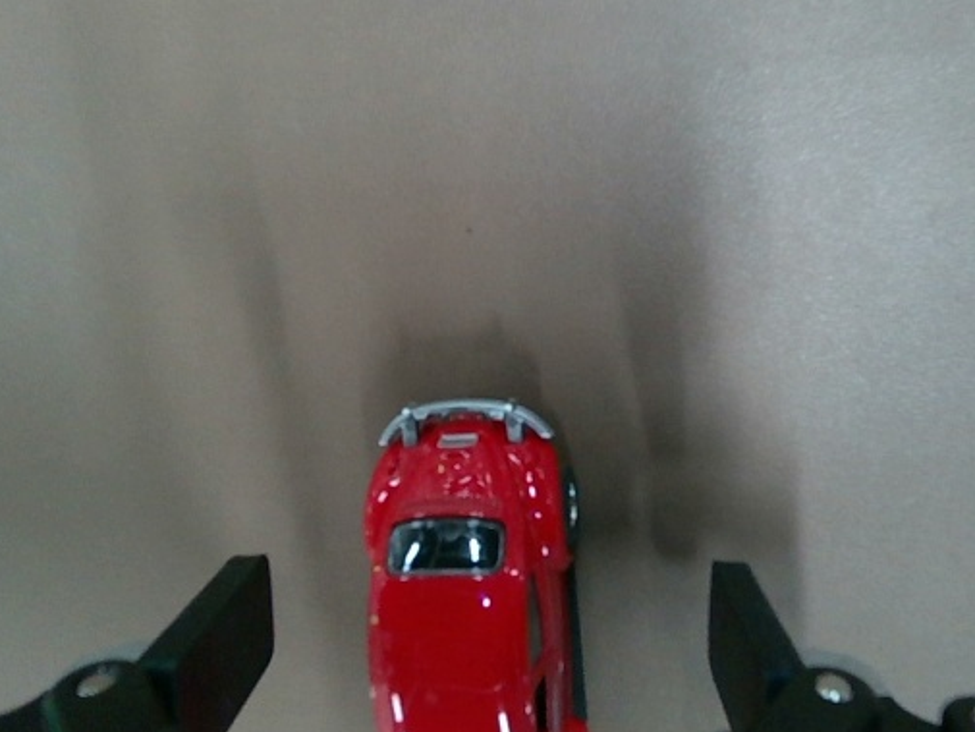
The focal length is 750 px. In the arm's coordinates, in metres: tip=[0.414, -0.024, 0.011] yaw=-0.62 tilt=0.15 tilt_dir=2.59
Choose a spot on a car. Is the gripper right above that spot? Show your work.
Car: at (472, 522)
Spot straight below the gripper: (498, 580)
Gap right in the image: about -0.001 m
Gap up in the image: about 0.022 m
Image right, in the arm's axes = (cos(yaw), sin(yaw)) = (cos(-0.62), sin(-0.62)) = (0.814, -0.581)
Image up, in the arm's axes = (-sin(yaw), cos(yaw)) = (0.581, 0.814)
Move = gap right * image right + gap up * image up = -0.001 * (0.814, -0.581) + 0.022 * (0.581, 0.814) = (0.012, 0.018) m
Target = tip + move = (0.414, -0.024) + (0.012, 0.018) = (0.426, -0.006) m
Length of the move = sqrt(0.012^2 + 0.018^2) = 0.022 m
Lined up (within 0.02 m)? 0.022 >= 0.02, so no
